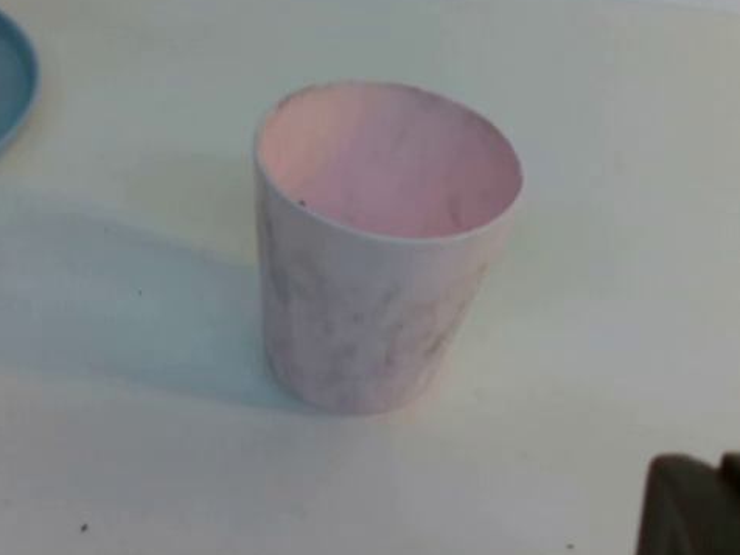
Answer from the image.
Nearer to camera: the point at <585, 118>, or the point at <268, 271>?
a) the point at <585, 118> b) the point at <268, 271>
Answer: b
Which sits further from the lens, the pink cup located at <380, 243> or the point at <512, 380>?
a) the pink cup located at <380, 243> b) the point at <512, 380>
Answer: b
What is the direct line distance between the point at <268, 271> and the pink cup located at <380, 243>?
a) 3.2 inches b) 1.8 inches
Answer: b
